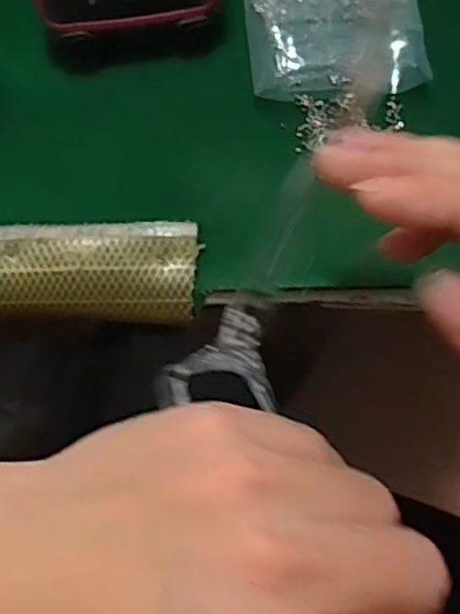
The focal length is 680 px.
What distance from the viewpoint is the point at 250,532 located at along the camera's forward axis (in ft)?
0.565

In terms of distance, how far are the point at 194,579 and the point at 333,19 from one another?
23.7 cm

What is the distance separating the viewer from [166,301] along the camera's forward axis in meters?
0.283

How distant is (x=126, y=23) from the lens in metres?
0.275

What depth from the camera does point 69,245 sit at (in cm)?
27.8

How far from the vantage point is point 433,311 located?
20.0 centimetres

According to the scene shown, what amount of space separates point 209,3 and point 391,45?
84 mm

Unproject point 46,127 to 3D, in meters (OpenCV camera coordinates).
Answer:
(-0.084, -0.081, 0.293)

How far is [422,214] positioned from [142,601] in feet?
0.366

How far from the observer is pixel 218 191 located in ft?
0.965

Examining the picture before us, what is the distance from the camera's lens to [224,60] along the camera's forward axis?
292mm

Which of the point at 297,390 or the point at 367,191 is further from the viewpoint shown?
the point at 297,390

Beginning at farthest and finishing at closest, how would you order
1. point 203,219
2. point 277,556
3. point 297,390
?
point 297,390
point 203,219
point 277,556

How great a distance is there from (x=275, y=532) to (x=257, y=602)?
0.015 metres

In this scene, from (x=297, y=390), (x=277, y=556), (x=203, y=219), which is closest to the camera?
(x=277, y=556)

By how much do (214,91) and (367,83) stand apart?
0.068 meters

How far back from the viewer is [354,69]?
29.6cm

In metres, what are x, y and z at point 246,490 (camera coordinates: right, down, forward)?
(0.003, 0.042, 0.178)

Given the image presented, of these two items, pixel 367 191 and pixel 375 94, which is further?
pixel 375 94

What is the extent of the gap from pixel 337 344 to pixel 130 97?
1.039 ft

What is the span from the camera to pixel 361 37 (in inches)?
11.66

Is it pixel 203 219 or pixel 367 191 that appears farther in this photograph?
pixel 203 219

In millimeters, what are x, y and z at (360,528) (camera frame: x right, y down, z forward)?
(32, 53, 189)
